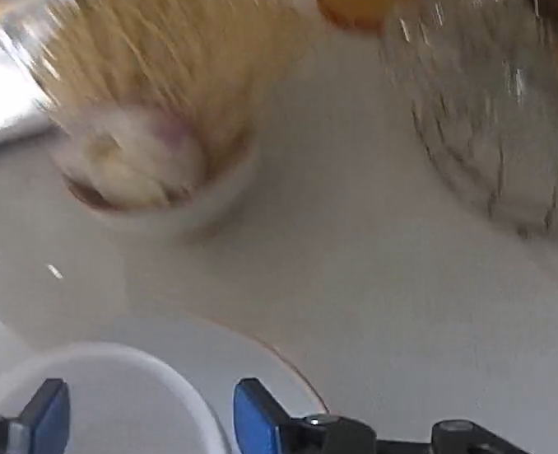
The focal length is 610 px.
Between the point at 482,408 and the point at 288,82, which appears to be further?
the point at 288,82

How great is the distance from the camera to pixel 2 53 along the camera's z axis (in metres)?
0.46

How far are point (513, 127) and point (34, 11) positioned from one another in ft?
1.20

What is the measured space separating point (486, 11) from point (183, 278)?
0.731 ft

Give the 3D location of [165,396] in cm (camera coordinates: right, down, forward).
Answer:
(-4.4, 6.7, 23.1)

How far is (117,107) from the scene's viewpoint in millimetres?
306

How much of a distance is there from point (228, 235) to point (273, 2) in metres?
0.14

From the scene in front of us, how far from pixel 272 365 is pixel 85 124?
16.0cm

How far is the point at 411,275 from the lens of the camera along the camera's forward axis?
0.33 m

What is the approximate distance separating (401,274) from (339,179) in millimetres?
78

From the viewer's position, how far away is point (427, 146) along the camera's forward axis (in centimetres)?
36.8

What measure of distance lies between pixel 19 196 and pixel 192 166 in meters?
0.20

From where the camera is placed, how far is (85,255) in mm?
381

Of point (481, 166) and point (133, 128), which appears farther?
point (481, 166)

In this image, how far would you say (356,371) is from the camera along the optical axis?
30.1 cm

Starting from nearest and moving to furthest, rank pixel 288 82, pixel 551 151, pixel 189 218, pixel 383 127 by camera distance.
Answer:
pixel 551 151 → pixel 189 218 → pixel 383 127 → pixel 288 82

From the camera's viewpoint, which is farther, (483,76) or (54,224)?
(54,224)

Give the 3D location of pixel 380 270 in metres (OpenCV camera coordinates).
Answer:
(0.056, 0.023, 0.332)

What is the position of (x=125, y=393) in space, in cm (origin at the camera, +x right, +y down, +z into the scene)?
(-6.2, 7.0, 24.1)

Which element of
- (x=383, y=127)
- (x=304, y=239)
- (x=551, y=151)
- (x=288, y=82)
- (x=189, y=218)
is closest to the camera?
(x=551, y=151)

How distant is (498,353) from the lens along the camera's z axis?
0.950ft

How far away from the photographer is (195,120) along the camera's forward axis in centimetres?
31.1

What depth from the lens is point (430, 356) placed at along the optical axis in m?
0.30
